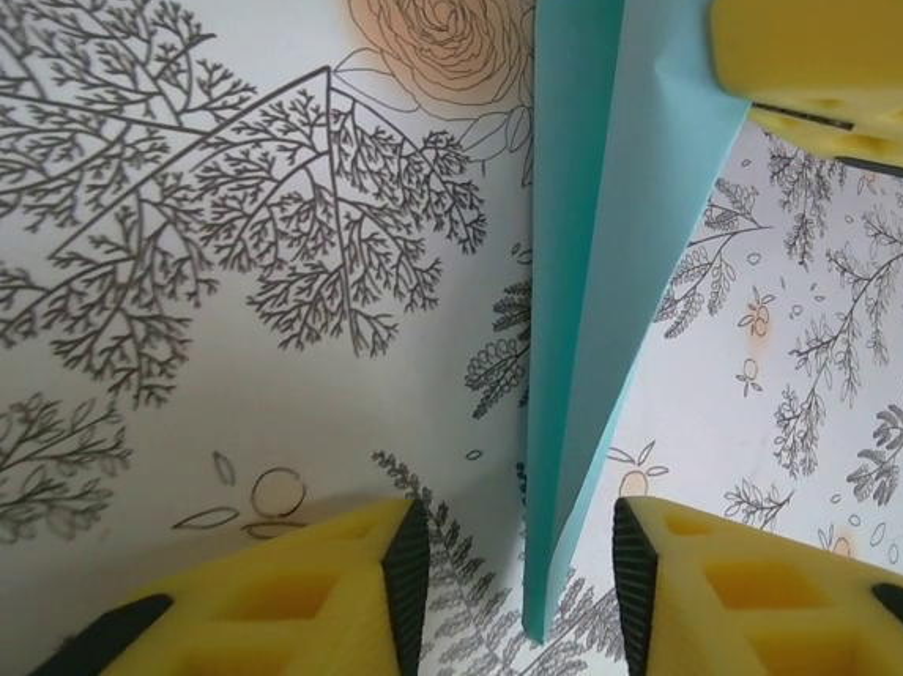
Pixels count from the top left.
I need to line up with the large orange rose. How far sideways? Tell me briefly.
1.6 centimeters left to line up with the large orange rose.

Looking at this frame, how far are the fingertips from the turquoise paper at (639, 125)? Tell me briefly.
6.2 centimeters, roughly.

What advance is still needed to bring the fingertips level with the large orange rose? Tell me briefly.
Looks like 6.0 centimeters.

How far up or down in the gripper frame must the TCP shift to be aligned with the large orange rose? Tell me briefly.
A correction of 7.2 centimeters up.

